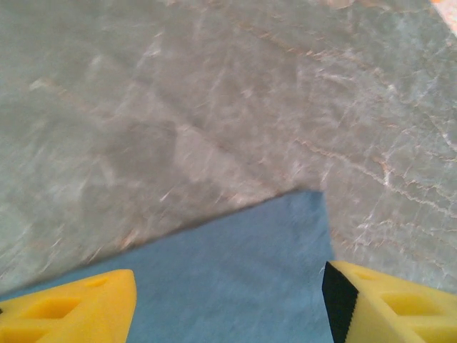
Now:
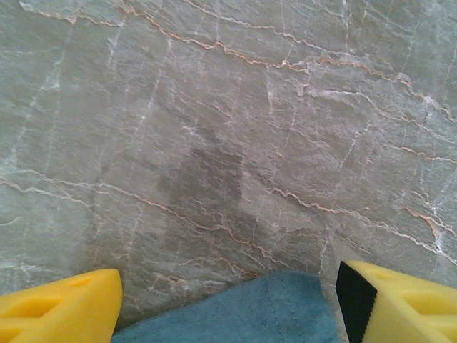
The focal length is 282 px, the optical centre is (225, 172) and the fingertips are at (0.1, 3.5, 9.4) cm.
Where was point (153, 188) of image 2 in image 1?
[221, 132]
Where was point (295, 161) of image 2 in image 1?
[310, 121]
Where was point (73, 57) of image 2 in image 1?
[169, 32]
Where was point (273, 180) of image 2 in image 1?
[296, 133]
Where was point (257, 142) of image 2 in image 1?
[288, 106]
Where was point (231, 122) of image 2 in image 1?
[273, 91]
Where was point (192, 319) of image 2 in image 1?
[238, 223]
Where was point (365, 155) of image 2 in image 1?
[351, 120]
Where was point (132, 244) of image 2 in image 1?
[206, 170]
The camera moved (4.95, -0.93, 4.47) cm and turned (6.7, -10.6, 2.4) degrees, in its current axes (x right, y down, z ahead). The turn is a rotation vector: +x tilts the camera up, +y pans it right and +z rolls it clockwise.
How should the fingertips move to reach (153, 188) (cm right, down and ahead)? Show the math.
Same point in image 1: (221, 132)
Lens distortion: small
Without the rotation = (221, 132) rotated by (-6.7, 10.6, -2.4) degrees = (272, 164)
Shift in x = 272 - 153 = 119 px
Pixels from centre = 272 - 225 = 47 px
Depth = (focal length · move right - pixels from centre · move ahead) / shift = (282 · 4.95 - 47 · 4.47) / 119 = (1395.9 - 210.09) / 119 = 1185.81 / 119 = 10.0 cm
Right of the camera = (x - centre x) · depth / focal length = (153 - 225) · 10.0 / 282 = -2.6 cm
Down from the camera = (y - centre y) · depth / focal length = (188 - 172) · 10.0 / 282 = 0.6 cm
Offset = (right, down, depth) - fingertips = (-2.6, 0.6, 10.0) - (0.1, 3.5, 9.4) = (-2.7, -2.9, 0.6) cm
If I closed now, would that point be between the fingertips? no
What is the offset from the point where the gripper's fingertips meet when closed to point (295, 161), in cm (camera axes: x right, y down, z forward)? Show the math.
Same point in image 1: (310, 121)
Lens distortion: small
Without the rotation = (310, 121) rotated by (-6.7, 10.6, -2.4) degrees = (367, 147)
Shift in x = 367 - 295 = 72 px
Pixels from centre = 367 - 225 = 142 px
Depth = (focal length · move right - pixels from centre · move ahead) / shift = (282 · 4.95 - 142 · 4.47) / 72 = (1395.9 - 634.74) / 72 = 761.16 / 72 = 10.6 cm
Right of the camera = (x - centre x) · depth / focal length = (295 - 225) · 10.6 / 282 = 2.6 cm
Down from the camera = (y - centre y) · depth / focal length = (161 - 172) · 10.6 / 282 = -0.4 cm
Offset = (right, down, depth) - fingertips = (2.6, -0.4, 10.6) - (0.1, 3.5, 9.4) = (2.5, -3.9, 1.2) cm
If I closed now, would that point be between the fingertips? no
